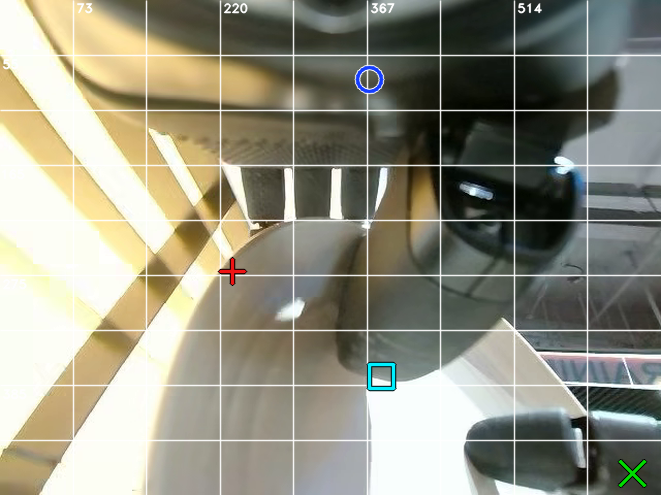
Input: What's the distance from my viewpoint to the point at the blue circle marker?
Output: 5 cm.
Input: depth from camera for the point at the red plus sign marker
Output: 9 cm.
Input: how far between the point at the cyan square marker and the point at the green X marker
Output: 10 cm.
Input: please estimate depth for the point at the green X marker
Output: 11 cm.
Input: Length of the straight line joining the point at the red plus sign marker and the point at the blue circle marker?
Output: 7 cm.
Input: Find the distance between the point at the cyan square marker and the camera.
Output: 11 cm.
